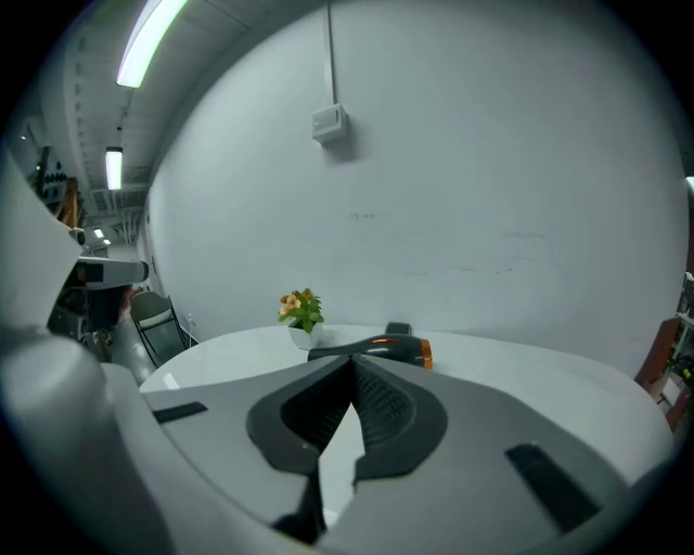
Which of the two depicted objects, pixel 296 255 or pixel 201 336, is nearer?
pixel 296 255

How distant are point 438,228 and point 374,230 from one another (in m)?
0.150

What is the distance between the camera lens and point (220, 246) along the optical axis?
68.2 cm

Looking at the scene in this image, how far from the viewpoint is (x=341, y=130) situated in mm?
331

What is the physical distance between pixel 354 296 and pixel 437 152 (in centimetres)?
42.0

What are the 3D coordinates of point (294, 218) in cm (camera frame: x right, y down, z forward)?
(-16.7, -17.7, 47.7)

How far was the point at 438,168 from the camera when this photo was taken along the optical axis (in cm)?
30.0

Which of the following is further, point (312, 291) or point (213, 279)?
point (213, 279)

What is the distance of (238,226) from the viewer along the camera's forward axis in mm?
594

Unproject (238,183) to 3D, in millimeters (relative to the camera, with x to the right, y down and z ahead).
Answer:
(-454, -378, 546)

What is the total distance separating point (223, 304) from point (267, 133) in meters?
0.868

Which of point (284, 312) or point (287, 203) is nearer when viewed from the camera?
point (284, 312)

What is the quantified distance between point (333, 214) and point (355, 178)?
0.109 m

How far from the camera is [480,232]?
0.298 m

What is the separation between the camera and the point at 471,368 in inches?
10.37

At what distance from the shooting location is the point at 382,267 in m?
0.409

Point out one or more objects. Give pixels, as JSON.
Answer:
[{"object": "hair dryer", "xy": [380, 348]}]

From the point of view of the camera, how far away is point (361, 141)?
0.345 m
